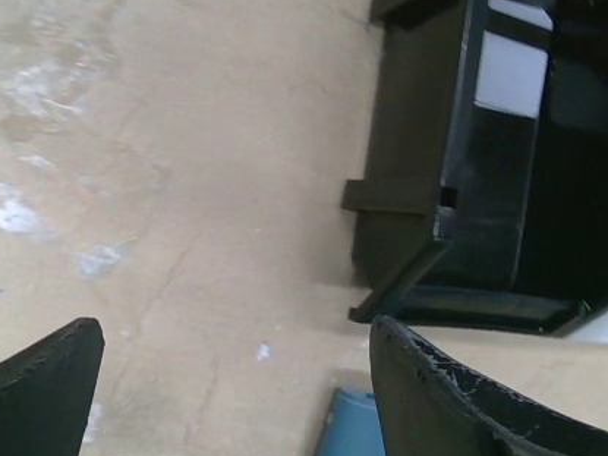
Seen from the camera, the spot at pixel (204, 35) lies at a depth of 0.248 m.
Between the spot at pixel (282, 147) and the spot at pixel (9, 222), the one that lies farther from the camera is the spot at pixel (282, 147).
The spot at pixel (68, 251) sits 0.231 m from the camera.
